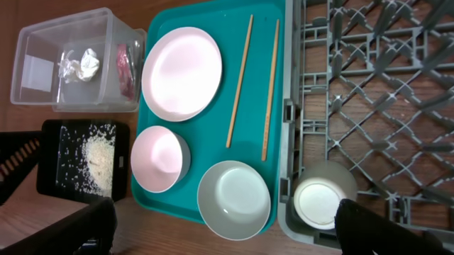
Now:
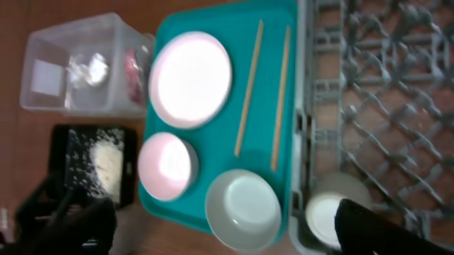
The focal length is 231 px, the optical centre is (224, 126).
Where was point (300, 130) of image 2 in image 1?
[288, 120]
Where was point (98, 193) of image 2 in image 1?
[91, 189]
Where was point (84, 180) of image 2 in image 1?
[76, 177]
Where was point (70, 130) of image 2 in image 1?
[62, 127]
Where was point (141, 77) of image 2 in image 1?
[133, 72]
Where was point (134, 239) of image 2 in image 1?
[126, 234]
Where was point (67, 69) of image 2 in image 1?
[58, 64]
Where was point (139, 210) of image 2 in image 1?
[131, 204]
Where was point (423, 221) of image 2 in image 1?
[404, 205]
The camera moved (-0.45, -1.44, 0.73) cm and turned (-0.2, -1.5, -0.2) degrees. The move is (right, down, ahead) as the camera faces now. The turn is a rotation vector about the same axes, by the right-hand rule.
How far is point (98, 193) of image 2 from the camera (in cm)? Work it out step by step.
Match in image 1: (91, 189)
Lens distortion: small
Corrected for the turn = (91, 189) rotated by (0.2, 1.5, 0.2) degrees = (99, 187)
Shift in y = 187 - 193 = -6 px, too small to triangulate
Depth ~ 54.7 cm
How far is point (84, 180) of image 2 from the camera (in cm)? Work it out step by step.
Match in image 1: (76, 177)
Lens distortion: small
Corrected for the turn = (76, 177) rotated by (0.2, 1.5, 0.2) degrees = (84, 175)
Shift in y = 175 - 180 = -5 px, too small to triangulate
Depth ~ 57.3 cm
